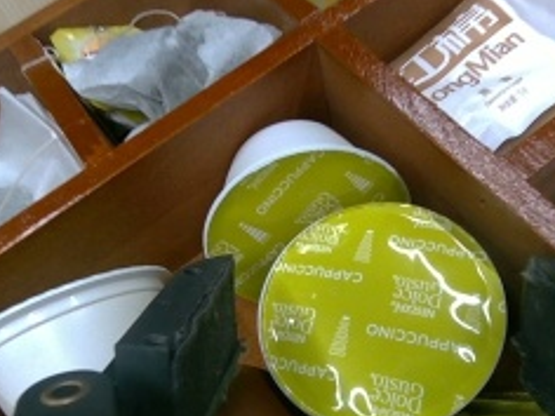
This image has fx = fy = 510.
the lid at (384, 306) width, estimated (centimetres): 5.1
